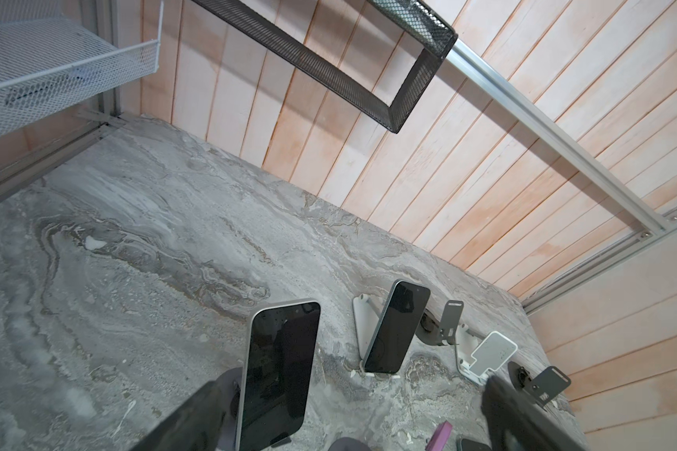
<question>For the black stand at 230,379 to end up at the white stand at 481,355, does it shift right or left?</question>
<answer>Right</answer>
<question>The phone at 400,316 is fixed in place; which horizontal direction should the black stand at 230,379 be shifted to reach it?</question>
<answer>Right</answer>
<question>With the camera as the reference point, is the black stand at 230,379 farther or closer than the white stand at 481,355?</question>
<answer>Closer</answer>
